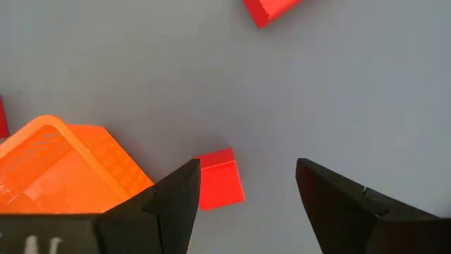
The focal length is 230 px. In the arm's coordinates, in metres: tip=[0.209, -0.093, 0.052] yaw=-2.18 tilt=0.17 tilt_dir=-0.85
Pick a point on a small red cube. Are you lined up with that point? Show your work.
Small red cube: at (221, 188)
Spot straight below the gripper: (237, 138)
Gap right in the image ≈ -0.012 m
Gap up in the image ≈ -0.025 m
Image right, in the arm's axes = (cos(yaw), sin(yaw)) = (cos(-2.18), sin(-2.18)) = (-0.572, -0.820)
Image up, in the arm's axes = (-sin(yaw), cos(yaw)) = (0.820, -0.572)
Move = gap right * image right + gap up * image up = -0.012 * (-0.572, -0.820) + (-0.025) * (0.820, -0.572) = (-0.014, 0.024) m
Goal = tip + move = (0.209, -0.093) + (-0.014, 0.024) = (0.195, -0.069) m
Distance to move = sqrt((-0.014)^2 + 0.024^2) = 0.028 m
Lined up (within 0.02 m)? 0.028 >= 0.02, so no
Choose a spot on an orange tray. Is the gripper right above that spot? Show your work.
Orange tray: at (71, 173)
Spot straight below the gripper: (237, 138)
Gap right in the image ≈ -0.120 m
Gap up in the image ≈ -0.025 m
Image right, in the arm's axes = (cos(yaw), sin(yaw)) = (cos(-2.18), sin(-2.18)) = (-0.572, -0.820)
Image up, in the arm's axes = (-sin(yaw), cos(yaw)) = (0.820, -0.572)
Move = gap right * image right + gap up * image up = -0.120 * (-0.572, -0.820) + (-0.025) * (0.820, -0.572) = (0.048, 0.113) m
Goal = tip + move = (0.209, -0.093) + (0.048, 0.113) = (0.257, 0.020) m
Distance to move = sqrt(0.048^2 + 0.113^2) = 0.123 m
Lined up (within 0.02 m)? 0.123 >= 0.02, so no
